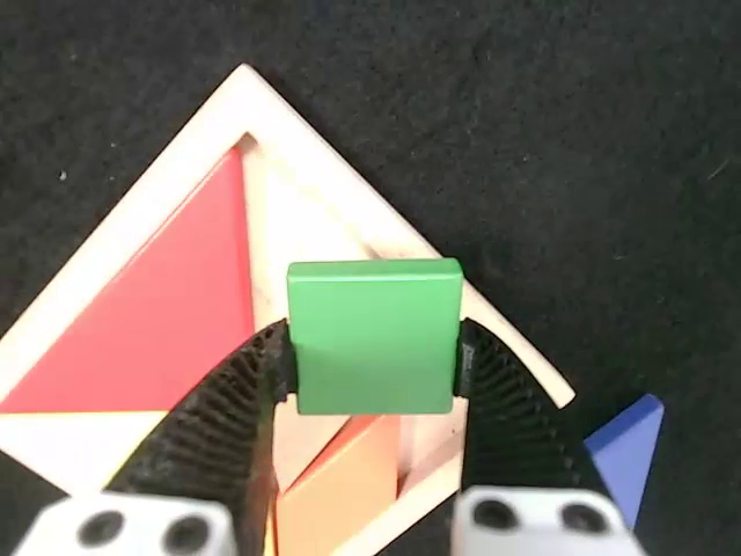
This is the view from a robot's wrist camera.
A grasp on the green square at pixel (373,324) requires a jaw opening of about 4 centimetres.
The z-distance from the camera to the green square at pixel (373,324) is 12 centimetres.
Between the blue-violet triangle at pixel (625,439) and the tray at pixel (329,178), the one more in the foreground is the tray.
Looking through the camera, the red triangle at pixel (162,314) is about 13 centimetres away.
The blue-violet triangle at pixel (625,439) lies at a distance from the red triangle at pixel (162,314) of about 13 centimetres.
